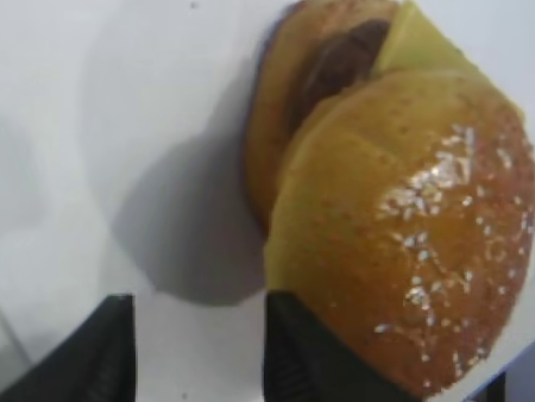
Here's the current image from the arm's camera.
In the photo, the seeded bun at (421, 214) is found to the right of the gripper.
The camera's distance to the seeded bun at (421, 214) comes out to 5.0in.
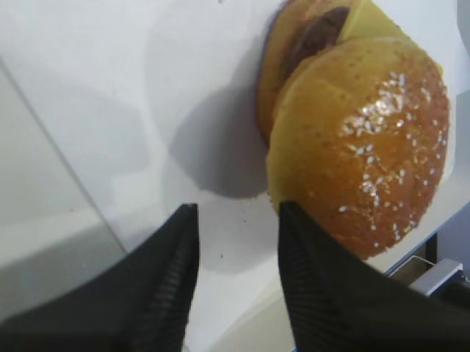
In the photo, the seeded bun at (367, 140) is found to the right of the gripper.
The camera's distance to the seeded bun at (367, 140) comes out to 4.6in.
